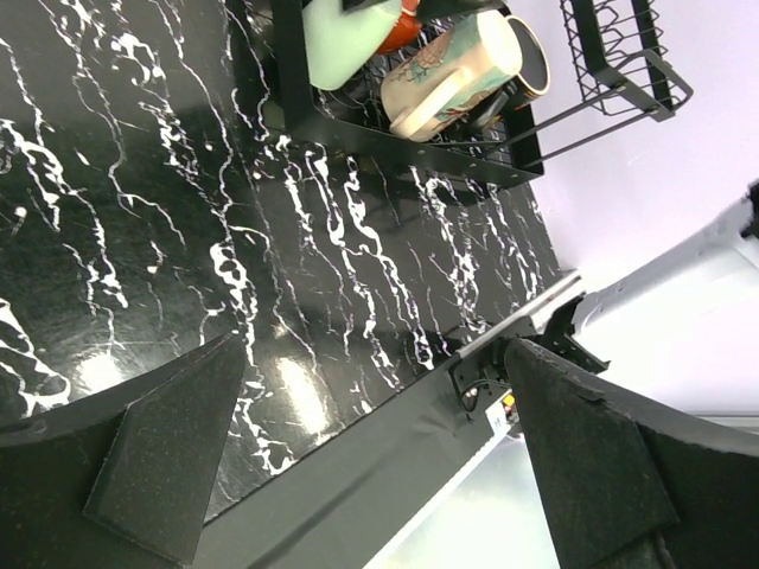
Which side of the image would the dish rack at 625,80 move toward on its way to the cream-beige mug, the left or the right?
=> left
Is the cream-beige mug narrow enough to fit between the fingers when they open to 7 inches? True or false?
=> True
